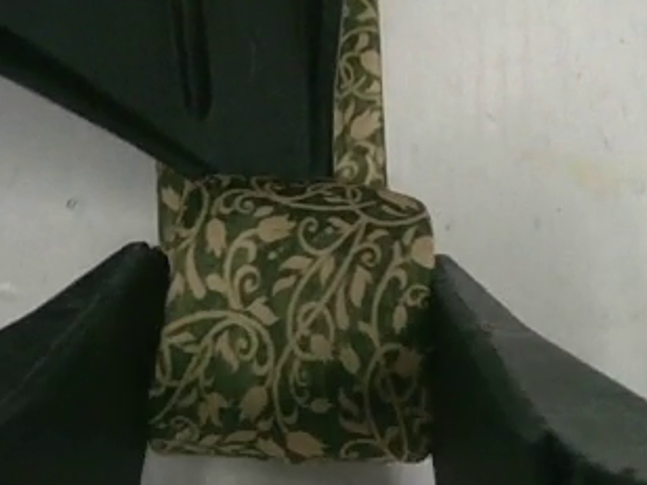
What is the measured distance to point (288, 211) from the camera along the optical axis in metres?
0.148

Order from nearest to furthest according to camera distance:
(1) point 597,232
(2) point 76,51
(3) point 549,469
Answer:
(3) point 549,469 → (2) point 76,51 → (1) point 597,232

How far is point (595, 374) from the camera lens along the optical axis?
0.312ft

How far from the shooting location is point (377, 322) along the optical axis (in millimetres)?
140

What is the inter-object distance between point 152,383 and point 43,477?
51 mm

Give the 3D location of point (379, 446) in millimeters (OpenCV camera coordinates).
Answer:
(8, 31, 142)

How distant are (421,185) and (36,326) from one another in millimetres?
103

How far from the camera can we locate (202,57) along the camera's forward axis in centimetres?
14.1

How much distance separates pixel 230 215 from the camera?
148mm

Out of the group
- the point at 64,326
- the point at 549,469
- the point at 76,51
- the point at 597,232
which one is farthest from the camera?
the point at 597,232

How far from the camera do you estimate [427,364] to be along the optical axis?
138 millimetres

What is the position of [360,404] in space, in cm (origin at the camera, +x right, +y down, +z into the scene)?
(0.5, 2.4, 14.0)

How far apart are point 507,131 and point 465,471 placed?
0.110 m

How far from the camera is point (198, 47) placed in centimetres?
13.9

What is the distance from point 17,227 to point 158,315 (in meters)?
0.056

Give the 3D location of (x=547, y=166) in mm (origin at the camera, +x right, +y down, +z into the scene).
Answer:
(48, -16, 195)

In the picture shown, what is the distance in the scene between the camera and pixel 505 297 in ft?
0.608

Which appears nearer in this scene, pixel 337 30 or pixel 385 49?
pixel 337 30

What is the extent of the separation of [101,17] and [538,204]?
0.101 metres

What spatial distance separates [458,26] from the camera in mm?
204

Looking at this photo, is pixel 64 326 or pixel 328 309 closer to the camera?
pixel 64 326

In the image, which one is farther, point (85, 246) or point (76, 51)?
point (85, 246)

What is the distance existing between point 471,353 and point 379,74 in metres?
0.088
